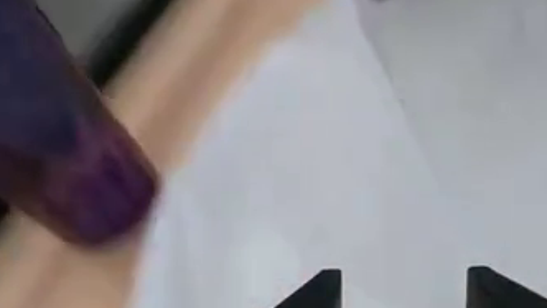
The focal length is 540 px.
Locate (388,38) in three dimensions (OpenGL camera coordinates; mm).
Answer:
(72, 72, -333)

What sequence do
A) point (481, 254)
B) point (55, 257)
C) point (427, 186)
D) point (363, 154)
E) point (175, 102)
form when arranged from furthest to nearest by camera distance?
1. point (175, 102)
2. point (55, 257)
3. point (363, 154)
4. point (427, 186)
5. point (481, 254)

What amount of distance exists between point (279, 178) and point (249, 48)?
12.6cm

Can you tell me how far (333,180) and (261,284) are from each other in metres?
0.065

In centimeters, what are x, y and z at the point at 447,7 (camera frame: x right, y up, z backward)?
(11.0, 9.3, -33.3)

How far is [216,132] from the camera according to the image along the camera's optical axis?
1.093 ft

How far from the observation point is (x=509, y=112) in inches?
10.23

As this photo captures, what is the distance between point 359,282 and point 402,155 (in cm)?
7.3

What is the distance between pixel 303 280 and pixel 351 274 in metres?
0.023

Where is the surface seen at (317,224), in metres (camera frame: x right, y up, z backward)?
(0.022, -0.035, -0.259)

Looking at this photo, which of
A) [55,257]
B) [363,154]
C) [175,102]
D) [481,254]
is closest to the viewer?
[481,254]

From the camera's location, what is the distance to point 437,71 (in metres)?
0.298

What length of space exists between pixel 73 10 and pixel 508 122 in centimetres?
222.7

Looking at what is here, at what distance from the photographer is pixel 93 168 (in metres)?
0.275

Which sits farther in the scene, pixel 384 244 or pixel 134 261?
pixel 134 261

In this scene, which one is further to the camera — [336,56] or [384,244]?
[336,56]

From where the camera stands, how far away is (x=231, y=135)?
1.069 ft

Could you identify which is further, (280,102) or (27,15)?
(280,102)

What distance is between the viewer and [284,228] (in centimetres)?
26.5

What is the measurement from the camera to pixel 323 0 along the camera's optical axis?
0.386m

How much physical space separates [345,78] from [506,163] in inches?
4.63

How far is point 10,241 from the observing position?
0.337 meters

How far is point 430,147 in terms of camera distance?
264mm
